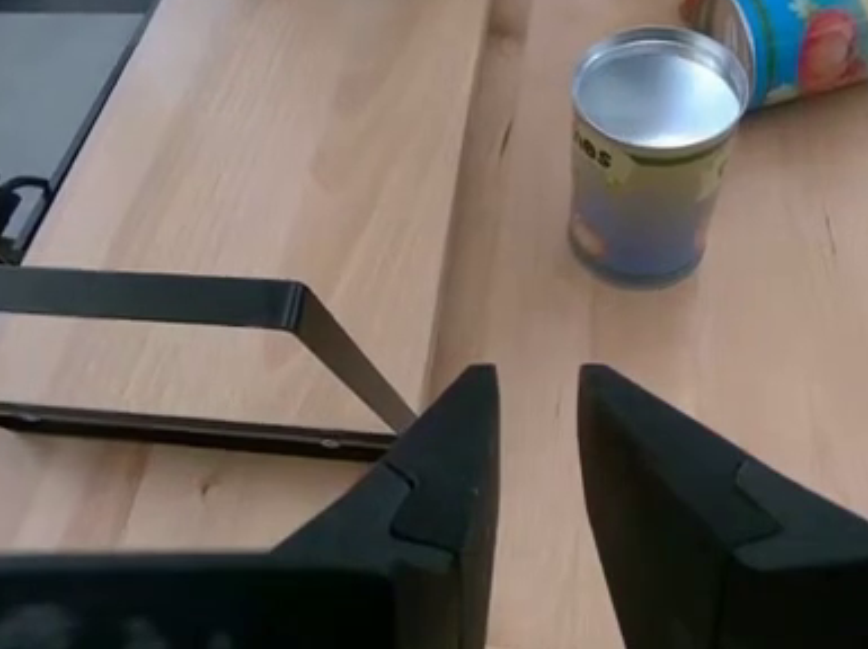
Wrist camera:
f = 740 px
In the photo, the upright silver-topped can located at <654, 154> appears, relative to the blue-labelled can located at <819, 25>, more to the left.
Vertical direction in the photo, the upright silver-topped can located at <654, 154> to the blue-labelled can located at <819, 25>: up.
